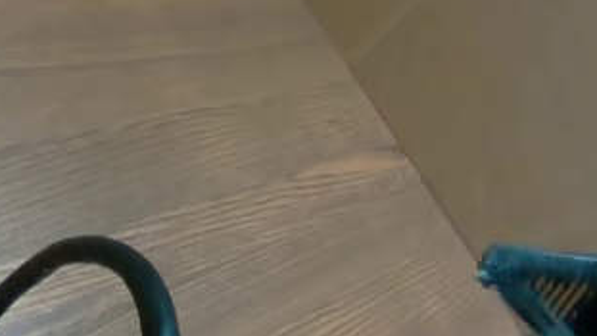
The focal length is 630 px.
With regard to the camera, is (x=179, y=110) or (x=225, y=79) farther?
(x=225, y=79)

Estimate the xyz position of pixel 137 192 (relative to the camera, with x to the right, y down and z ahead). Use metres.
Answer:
(-0.176, 0.027, 0.663)

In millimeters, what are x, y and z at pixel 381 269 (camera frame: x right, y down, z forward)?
(103, 133, 847)

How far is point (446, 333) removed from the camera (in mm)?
865

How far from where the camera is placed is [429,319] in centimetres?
85.7

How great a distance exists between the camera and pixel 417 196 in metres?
0.988

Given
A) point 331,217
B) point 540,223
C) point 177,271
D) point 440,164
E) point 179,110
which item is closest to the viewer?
point 177,271

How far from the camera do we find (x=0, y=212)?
54.9cm

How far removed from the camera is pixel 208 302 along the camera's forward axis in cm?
65.0

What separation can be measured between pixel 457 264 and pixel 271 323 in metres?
0.377

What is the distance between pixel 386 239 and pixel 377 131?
19.8 cm

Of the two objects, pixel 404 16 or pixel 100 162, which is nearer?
pixel 100 162

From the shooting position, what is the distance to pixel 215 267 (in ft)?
2.224

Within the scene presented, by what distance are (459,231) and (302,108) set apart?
0.308m

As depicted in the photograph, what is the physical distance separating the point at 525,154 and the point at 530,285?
0.619 metres

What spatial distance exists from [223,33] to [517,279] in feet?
2.145

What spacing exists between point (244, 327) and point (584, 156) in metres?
0.502

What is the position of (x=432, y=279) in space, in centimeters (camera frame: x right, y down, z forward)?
(17.9, 15.4, 90.7)

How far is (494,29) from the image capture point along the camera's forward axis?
2.983 feet

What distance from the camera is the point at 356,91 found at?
1036 mm

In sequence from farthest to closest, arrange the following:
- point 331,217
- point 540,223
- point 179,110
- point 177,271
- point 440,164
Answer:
point 440,164 → point 540,223 → point 331,217 → point 179,110 → point 177,271

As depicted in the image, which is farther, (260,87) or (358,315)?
(260,87)

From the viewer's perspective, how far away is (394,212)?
3.054 feet
